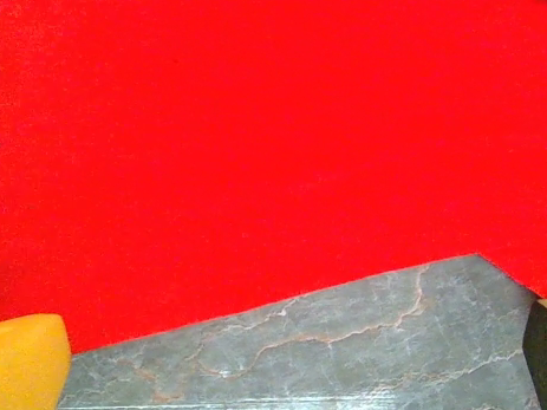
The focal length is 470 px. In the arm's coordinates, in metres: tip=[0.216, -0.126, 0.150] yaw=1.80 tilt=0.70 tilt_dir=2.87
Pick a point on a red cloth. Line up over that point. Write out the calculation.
Red cloth: pixel (216, 92)
Going straight down, the gripper lands at: (190, 267)
Gap right in the image ≈ 0.011 m
Gap up in the image ≈ 0.085 m
Image right, in the arm's axes = (cos(yaw), sin(yaw)) = (cos(1.80), sin(1.80)) = (-0.227, 0.974)
Image up, in the arm's axes = (-sin(yaw), cos(yaw)) = (-0.974, -0.227)
Move = gap right * image right + gap up * image up = 0.011 * (-0.227, 0.974) + 0.085 * (-0.974, -0.227) = (-0.085, -0.009) m
Goal = tip + move = (0.216, -0.126) + (-0.085, -0.009) = (0.131, -0.135) m
Length of the move = sqrt((-0.085)^2 + (-0.009)^2) = 0.085 m
Already lined up (within 0.02 m)? 0.085 >= 0.02, so no
